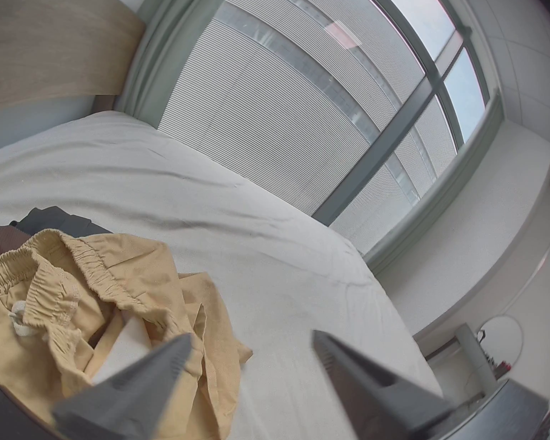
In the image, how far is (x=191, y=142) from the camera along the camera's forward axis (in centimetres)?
100.4

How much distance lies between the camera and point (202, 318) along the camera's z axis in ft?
0.634

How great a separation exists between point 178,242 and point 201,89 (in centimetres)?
97.0

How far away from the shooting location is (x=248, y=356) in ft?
0.743

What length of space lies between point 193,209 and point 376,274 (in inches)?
80.36

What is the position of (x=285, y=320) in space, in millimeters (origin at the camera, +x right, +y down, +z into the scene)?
(28, 220, 374)

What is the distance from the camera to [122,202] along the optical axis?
312 millimetres

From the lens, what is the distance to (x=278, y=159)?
1.240m

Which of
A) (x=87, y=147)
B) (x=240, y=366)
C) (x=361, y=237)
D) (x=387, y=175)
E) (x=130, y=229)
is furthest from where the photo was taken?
(x=361, y=237)

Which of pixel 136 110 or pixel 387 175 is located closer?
pixel 136 110

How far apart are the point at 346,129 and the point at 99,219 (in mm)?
1460

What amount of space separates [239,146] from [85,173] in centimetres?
92.1

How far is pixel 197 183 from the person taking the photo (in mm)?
616

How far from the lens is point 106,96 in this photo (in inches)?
22.80

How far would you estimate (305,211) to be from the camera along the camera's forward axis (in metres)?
1.549

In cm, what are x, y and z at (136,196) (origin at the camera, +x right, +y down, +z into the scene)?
(-31.7, -6.3, 35.6)

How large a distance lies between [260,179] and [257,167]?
91mm

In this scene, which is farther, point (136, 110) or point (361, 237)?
point (361, 237)

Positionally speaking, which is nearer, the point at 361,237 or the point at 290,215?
the point at 290,215

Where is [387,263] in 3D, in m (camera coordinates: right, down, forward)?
(1.217, 0.436, 1.823)

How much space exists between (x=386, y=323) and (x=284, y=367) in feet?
2.449

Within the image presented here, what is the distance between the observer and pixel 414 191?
1.599 m

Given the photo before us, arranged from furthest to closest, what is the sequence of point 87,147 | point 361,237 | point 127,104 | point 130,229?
1. point 361,237
2. point 127,104
3. point 87,147
4. point 130,229
